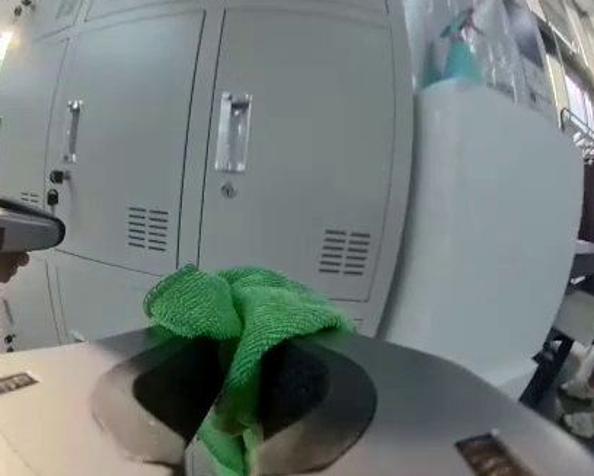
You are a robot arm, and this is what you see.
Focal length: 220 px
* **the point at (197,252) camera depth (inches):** 12
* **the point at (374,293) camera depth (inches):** 14
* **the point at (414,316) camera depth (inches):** 13
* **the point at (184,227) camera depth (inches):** 11
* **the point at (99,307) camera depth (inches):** 12
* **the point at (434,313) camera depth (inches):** 12
